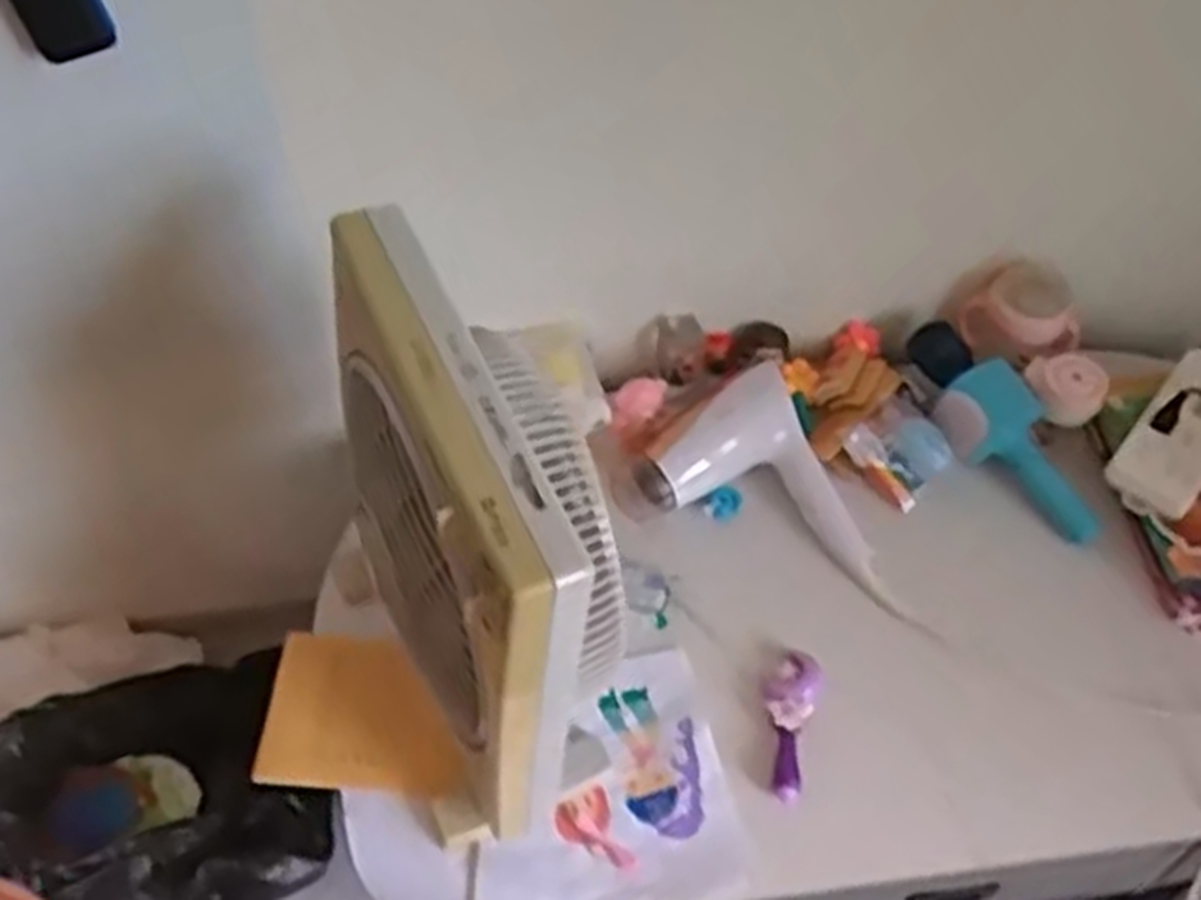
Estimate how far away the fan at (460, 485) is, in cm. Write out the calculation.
Edge pixels: (337, 214), (542, 821)
Real size: about 44.7 cm
Size in pixels = sqrt((542 - 337)^2 + (821 - 214)^2) = 641 px
Focal length: about 1260 px
Depth = focal length * real size / size in pixels = 1260 * 44.7 / 641 = 87.9 cm
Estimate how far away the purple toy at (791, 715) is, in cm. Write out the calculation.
Edge pixels: (802, 651), (776, 795)
Real size: about 11.8 cm
Size in pixels = sqrt((802 - 776)^2 + (795 - 651)^2) = 146 px
Depth = focal length * real size / size in pixels = 1260 * 11.8 / 146 = 101.8 cm
